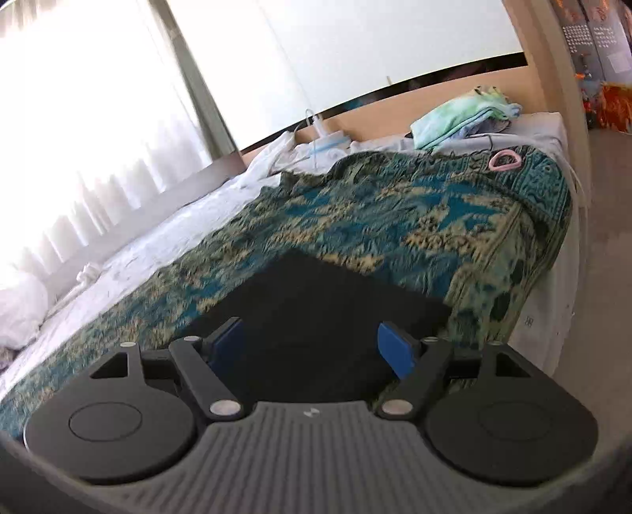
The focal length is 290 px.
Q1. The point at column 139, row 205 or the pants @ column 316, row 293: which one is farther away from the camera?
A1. The point at column 139, row 205

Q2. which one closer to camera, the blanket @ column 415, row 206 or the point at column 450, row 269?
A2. The point at column 450, row 269

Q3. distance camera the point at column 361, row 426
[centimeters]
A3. Roughly 5.1 cm

